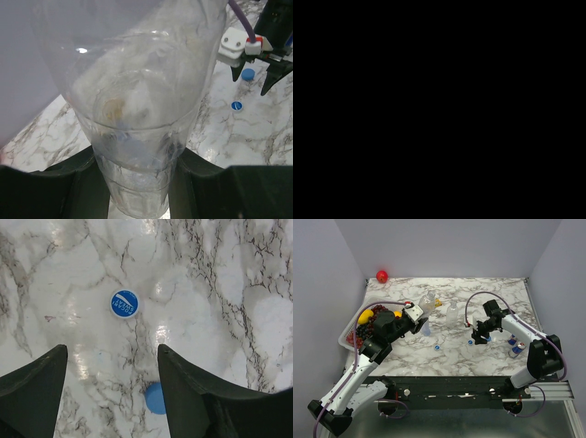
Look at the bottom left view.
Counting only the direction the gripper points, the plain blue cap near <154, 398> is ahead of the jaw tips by 0.5 cm.
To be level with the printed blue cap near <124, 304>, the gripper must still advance 6.3 cm.
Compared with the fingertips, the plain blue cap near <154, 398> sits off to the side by 4.2 cm to the right.
